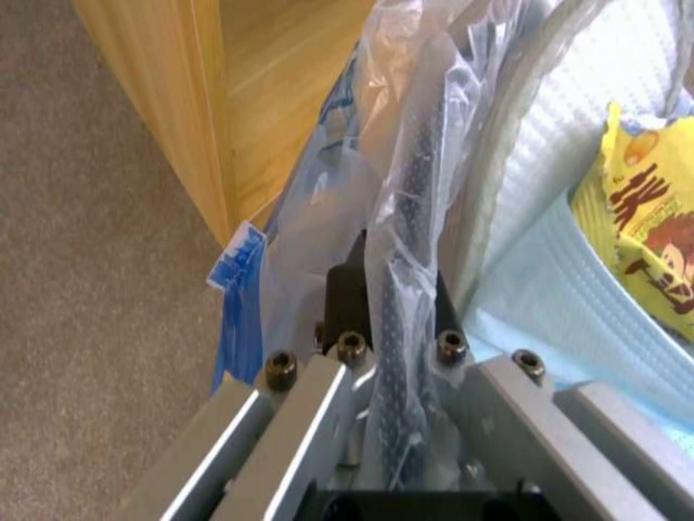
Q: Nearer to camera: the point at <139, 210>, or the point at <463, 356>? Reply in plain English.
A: The point at <463, 356>, it seems.
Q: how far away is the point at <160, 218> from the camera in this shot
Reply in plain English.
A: It's roughly 48.7cm from the lens.
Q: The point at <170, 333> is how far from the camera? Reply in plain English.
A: 45.0cm or so.
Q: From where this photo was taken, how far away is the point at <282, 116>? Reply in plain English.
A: The depth is 47.4cm.
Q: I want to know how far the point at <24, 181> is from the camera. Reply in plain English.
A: The point at <24, 181> sits about 46.3cm away.
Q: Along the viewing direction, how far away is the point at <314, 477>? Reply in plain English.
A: Around 7.4cm.
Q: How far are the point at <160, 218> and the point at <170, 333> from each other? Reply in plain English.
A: Roughly 12.5cm in a straight line.
